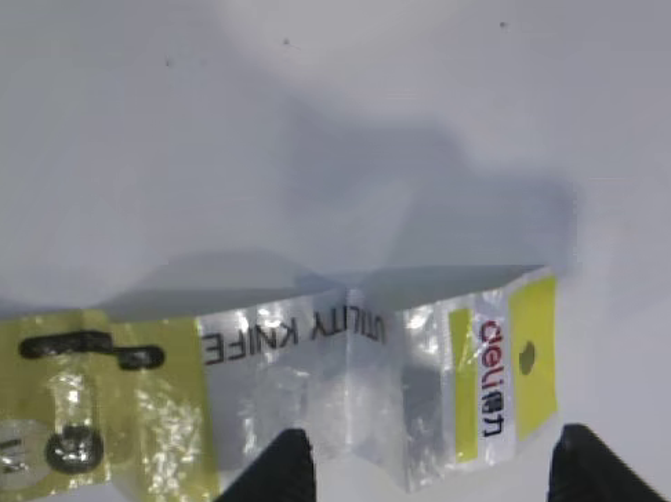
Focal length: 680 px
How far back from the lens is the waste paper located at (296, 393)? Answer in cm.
approx. 14.1 cm

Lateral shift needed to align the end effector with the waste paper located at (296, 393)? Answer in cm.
left by 2.7 cm

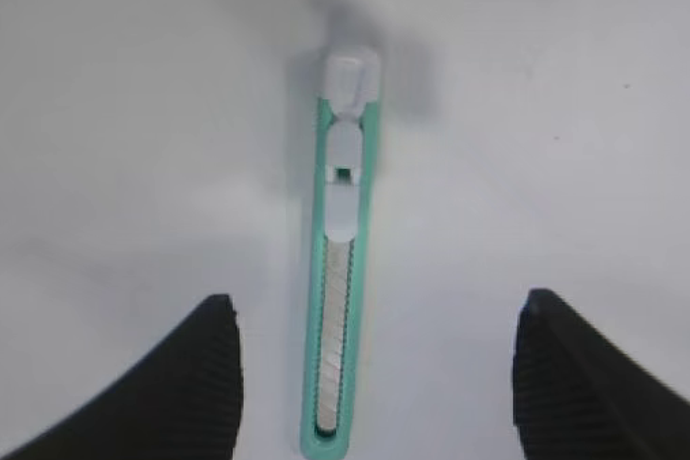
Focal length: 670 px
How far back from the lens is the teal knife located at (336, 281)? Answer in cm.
approx. 19.1 cm

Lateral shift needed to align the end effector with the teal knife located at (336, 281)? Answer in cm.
left by 0.9 cm

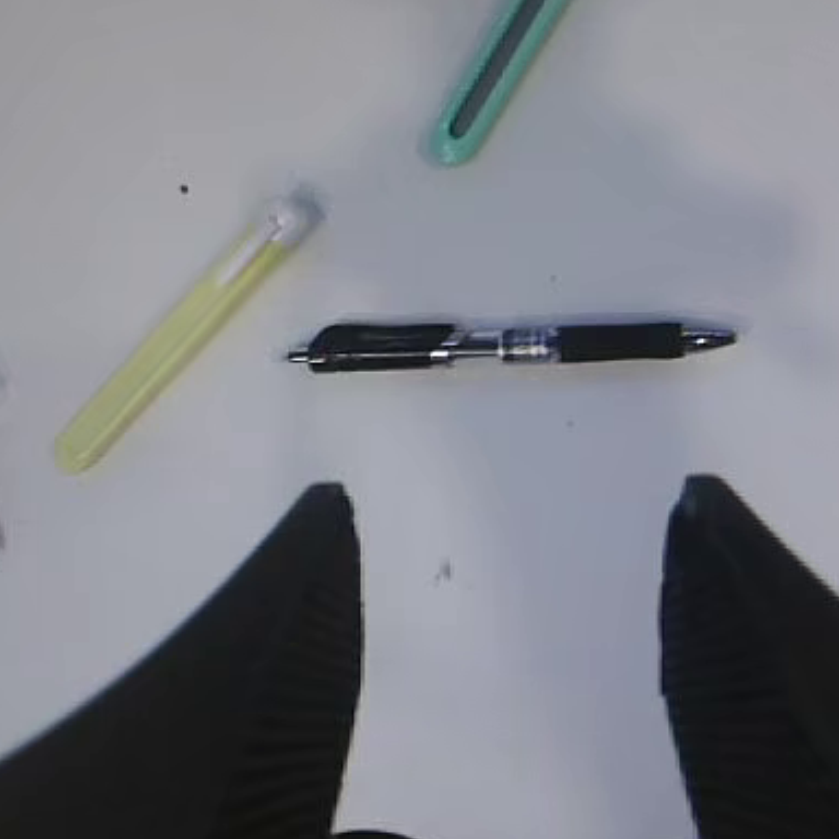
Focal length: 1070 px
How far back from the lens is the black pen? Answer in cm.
approx. 33.5 cm

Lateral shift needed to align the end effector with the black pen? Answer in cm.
right by 0.6 cm

